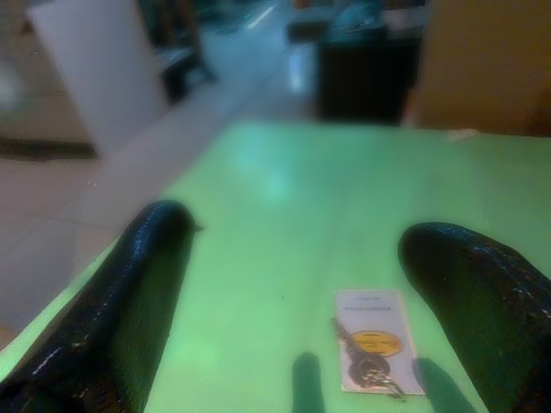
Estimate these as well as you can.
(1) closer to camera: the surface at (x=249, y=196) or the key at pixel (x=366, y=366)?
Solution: The key at pixel (x=366, y=366)
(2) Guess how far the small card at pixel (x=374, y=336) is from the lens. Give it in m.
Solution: 0.232 m
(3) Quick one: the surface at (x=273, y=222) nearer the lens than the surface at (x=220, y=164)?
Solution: Yep
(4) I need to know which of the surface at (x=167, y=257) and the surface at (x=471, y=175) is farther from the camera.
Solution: The surface at (x=471, y=175)
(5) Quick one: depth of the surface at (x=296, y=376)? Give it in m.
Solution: 0.215 m
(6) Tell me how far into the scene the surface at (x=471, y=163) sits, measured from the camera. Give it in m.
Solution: 0.392 m
